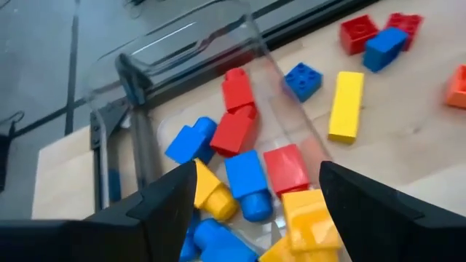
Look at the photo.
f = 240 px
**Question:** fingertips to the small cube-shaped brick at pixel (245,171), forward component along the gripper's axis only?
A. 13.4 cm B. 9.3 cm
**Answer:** B

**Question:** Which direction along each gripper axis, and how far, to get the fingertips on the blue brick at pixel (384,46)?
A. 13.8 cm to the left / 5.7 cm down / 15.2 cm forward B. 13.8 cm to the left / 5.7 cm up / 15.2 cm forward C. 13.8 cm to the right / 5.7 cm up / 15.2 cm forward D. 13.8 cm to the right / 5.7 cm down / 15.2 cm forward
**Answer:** C

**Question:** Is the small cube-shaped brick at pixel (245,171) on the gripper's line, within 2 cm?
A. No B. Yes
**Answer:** A

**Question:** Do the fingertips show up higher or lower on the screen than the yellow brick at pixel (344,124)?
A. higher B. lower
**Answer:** B

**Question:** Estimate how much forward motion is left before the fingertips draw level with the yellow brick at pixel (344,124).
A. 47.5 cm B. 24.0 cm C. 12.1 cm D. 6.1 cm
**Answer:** C

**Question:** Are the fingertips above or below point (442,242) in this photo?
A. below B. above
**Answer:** B

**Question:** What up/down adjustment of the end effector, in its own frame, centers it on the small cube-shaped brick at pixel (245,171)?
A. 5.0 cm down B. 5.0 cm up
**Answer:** A

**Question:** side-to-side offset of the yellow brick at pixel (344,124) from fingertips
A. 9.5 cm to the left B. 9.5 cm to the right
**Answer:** B

